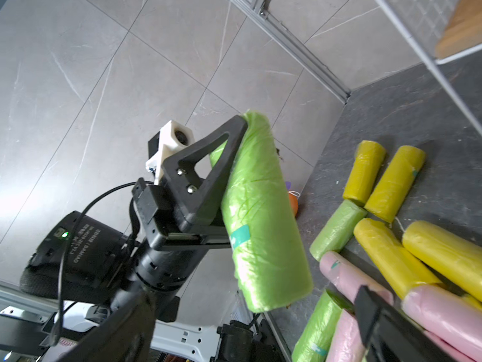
width of the held green roll? Report lengths in metres. 0.048 meters
Please tell me the depth of the held green roll as seen from the camera. Report lengths in metres. 0.138 meters
